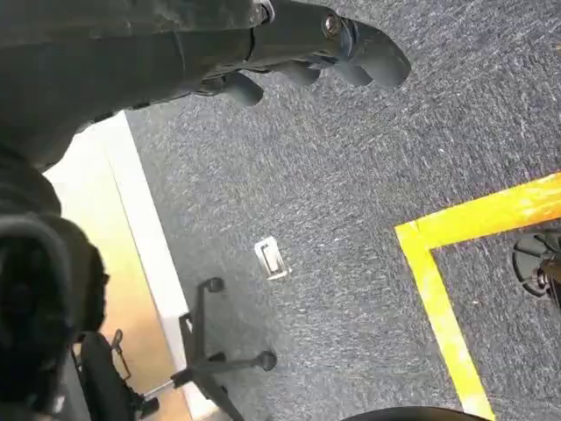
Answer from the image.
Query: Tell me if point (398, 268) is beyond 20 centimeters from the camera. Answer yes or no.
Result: Yes
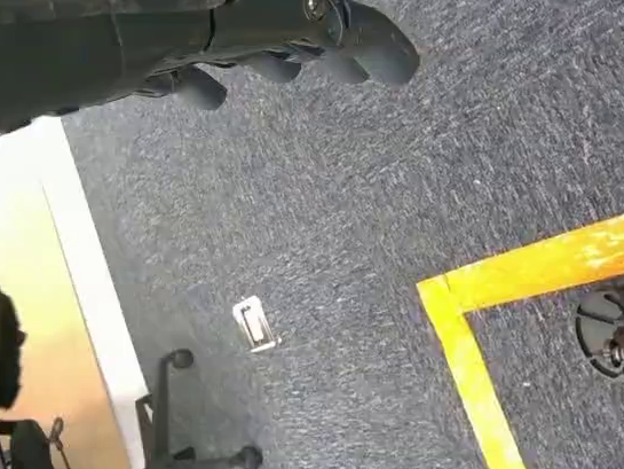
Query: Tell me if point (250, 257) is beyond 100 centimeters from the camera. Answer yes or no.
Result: No
